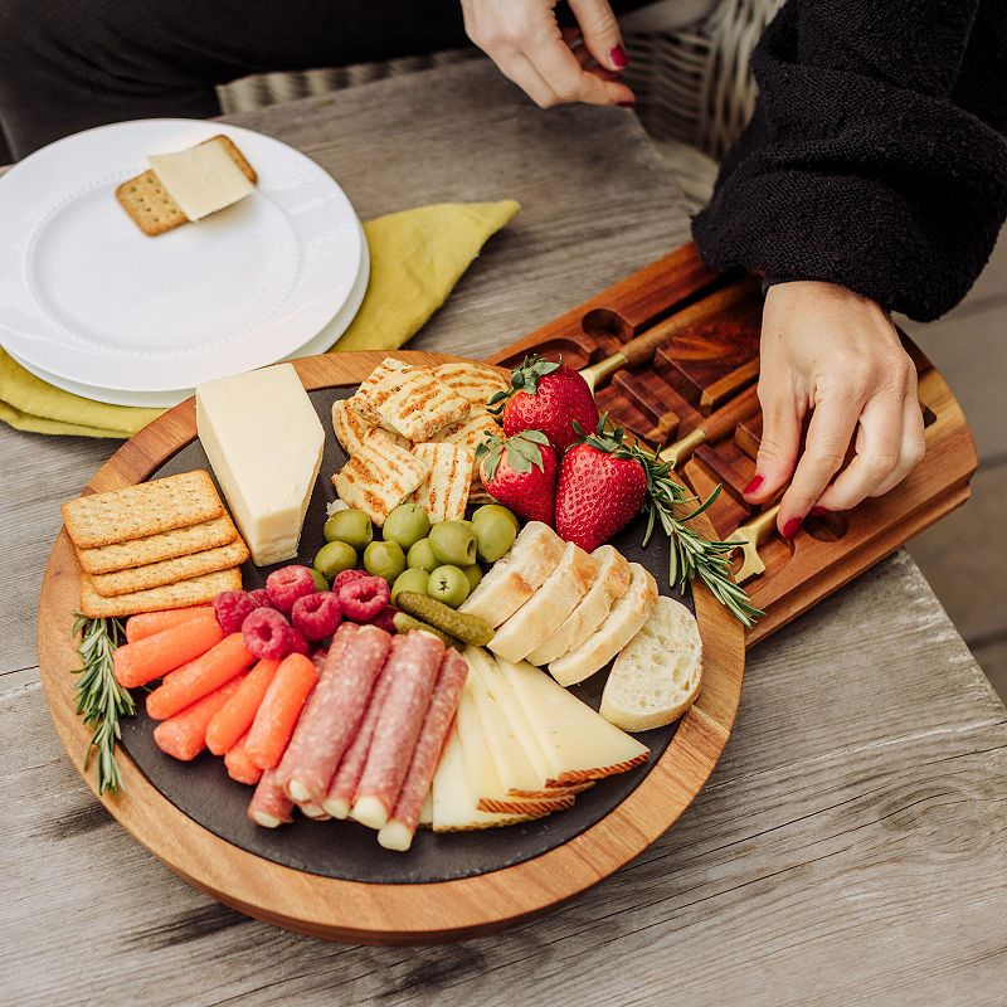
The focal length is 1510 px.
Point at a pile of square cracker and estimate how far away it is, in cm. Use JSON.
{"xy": [154, 546], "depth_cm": 62.5}
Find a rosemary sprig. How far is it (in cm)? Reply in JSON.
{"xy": [677, 523], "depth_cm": 66.0}
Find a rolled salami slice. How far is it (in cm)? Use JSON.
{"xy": [426, 755], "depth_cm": 57.2}
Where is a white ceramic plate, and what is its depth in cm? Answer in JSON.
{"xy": [181, 394], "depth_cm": 71.6}
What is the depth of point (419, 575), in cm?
62.5
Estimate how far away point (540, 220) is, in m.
0.855
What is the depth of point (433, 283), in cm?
79.7
